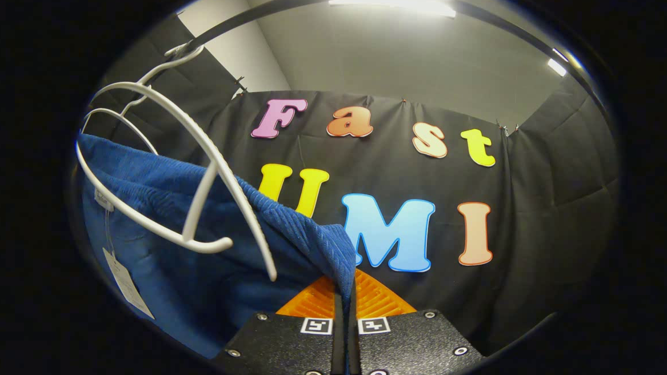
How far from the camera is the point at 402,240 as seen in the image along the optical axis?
565 mm

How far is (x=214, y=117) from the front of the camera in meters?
0.93

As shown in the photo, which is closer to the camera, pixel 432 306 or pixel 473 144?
pixel 432 306

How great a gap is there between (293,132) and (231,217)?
2.545 ft

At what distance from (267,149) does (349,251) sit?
0.79 m

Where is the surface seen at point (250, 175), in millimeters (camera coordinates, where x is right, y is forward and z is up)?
(-370, 752, 60)

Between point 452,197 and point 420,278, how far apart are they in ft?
1.18

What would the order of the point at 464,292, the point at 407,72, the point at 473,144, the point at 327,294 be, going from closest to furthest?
the point at 327,294 → the point at 464,292 → the point at 473,144 → the point at 407,72

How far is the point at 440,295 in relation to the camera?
45.1 cm

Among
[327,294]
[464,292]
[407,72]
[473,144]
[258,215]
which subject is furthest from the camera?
[407,72]

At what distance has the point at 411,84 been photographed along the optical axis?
179.3cm

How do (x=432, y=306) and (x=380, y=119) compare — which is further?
(x=380, y=119)

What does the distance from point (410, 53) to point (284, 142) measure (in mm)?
1793

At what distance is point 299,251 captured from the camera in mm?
130

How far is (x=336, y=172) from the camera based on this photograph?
28.26 inches

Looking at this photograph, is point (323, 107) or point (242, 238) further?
point (323, 107)

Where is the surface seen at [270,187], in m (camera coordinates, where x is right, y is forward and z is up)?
(-0.262, 0.725, -0.002)

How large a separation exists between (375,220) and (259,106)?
0.97 m

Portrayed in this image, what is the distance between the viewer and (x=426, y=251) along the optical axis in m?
0.53

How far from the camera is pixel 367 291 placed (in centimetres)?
10.2

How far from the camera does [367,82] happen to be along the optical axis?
1.97 meters

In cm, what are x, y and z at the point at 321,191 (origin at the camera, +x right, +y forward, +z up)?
(-4.5, 69.1, -1.8)

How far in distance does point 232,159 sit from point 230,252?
2.643 feet
